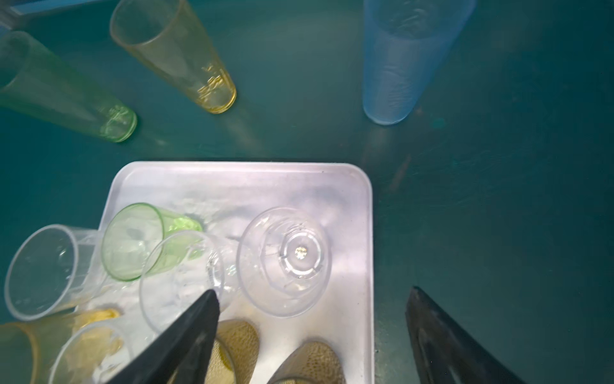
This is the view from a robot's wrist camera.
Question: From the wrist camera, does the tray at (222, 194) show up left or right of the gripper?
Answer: left

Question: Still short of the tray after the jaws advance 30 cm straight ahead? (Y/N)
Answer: N

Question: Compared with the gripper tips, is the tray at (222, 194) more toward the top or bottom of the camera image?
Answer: top

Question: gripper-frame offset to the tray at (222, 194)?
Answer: left by 12.1 cm; down by 6.2 cm; forward by 20.4 cm

